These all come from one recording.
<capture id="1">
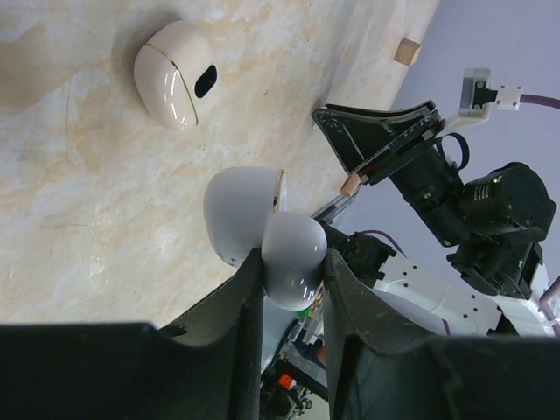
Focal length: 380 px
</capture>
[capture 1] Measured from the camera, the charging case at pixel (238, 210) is 5.3 in away.
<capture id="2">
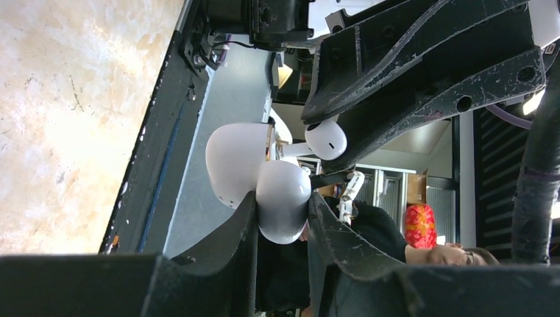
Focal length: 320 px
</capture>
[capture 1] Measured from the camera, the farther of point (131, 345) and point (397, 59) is point (397, 59).
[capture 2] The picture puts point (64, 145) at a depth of 10.1 in.
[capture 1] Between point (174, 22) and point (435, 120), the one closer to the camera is point (174, 22).
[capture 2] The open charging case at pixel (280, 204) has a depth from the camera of 4.9 in.
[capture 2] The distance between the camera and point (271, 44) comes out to 17.4 in.
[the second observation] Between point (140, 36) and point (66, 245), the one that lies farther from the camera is point (140, 36).
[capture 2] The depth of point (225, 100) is 23.6 in.
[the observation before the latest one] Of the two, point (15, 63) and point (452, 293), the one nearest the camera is point (15, 63).
